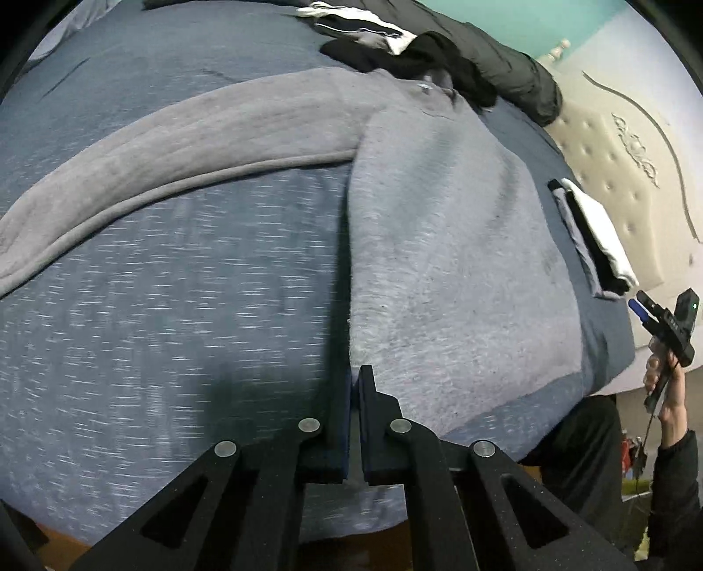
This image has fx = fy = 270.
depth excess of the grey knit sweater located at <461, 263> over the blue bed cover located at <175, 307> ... 78 millimeters
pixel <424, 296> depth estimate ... 199 millimeters
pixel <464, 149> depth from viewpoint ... 316 millimeters
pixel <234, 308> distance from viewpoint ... 172 millimeters
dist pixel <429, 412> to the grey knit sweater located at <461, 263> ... 133 millimeters
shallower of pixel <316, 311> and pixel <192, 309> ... pixel <192, 309>
